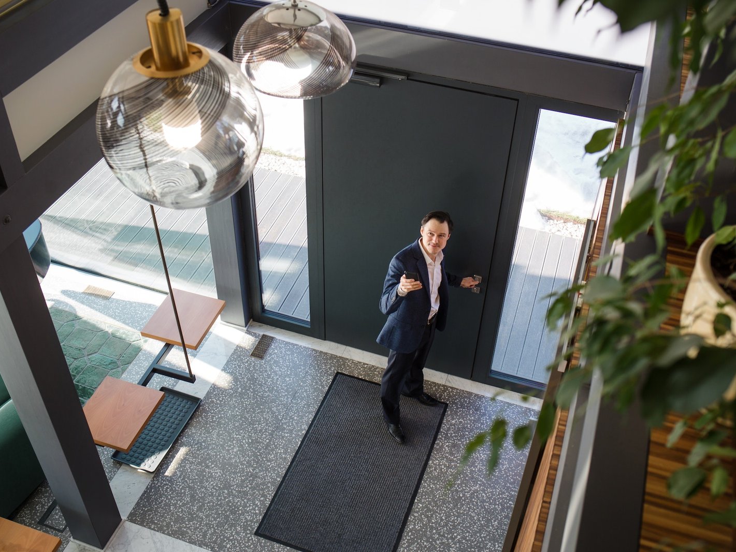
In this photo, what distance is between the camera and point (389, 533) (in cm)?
409

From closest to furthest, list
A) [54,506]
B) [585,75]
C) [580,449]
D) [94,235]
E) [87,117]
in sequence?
1. [580,449]
2. [87,117]
3. [585,75]
4. [54,506]
5. [94,235]

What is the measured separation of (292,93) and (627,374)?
68.1 inches

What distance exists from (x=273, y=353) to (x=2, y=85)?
3029mm

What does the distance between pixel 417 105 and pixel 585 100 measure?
0.91m

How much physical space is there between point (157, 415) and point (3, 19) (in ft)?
9.40

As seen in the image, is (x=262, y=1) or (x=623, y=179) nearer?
(x=623, y=179)

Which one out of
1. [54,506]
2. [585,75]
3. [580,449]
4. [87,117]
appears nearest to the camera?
[580,449]

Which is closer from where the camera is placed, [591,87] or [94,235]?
[591,87]

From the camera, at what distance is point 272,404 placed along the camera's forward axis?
4782mm

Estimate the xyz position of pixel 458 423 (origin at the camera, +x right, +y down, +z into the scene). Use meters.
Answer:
(0.61, 1.00, 4.71)

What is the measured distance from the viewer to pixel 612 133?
3.18 ft

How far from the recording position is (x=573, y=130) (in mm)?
3815

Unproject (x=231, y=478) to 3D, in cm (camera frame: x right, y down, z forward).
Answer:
(-85, 126, 433)

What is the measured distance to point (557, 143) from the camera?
387 cm

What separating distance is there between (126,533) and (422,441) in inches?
74.4

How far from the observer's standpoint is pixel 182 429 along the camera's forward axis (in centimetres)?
458

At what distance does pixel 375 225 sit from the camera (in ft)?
14.8

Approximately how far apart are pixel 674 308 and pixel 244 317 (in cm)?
420

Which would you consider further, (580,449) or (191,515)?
(191,515)

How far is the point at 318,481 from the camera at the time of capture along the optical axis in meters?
4.34

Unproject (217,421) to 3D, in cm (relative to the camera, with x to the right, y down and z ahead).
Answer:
(-101, 97, 465)

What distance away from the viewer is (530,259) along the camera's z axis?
4374 millimetres
